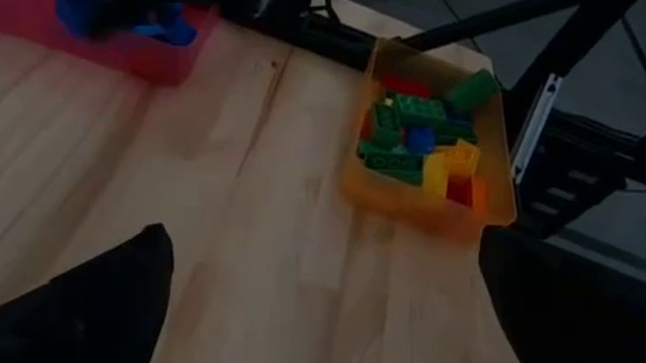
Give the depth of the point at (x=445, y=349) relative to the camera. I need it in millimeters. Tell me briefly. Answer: The point at (x=445, y=349) is at a depth of 443 millimetres.
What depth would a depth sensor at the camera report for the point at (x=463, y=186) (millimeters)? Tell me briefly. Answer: The point at (x=463, y=186) sits 549 millimetres from the camera.
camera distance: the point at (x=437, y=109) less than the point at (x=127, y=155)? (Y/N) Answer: N
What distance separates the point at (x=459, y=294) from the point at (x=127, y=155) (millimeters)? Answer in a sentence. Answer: The direct distance between the point at (x=459, y=294) and the point at (x=127, y=155) works out to 373 millimetres.
